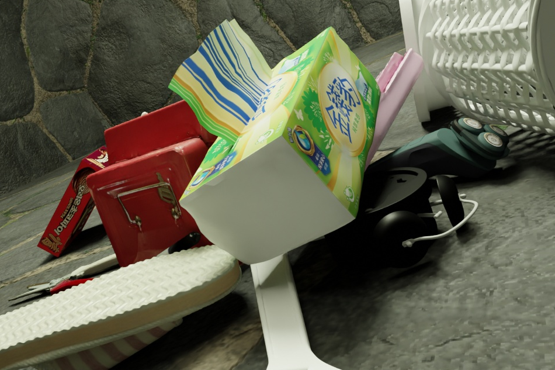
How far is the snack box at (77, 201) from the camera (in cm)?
86.0
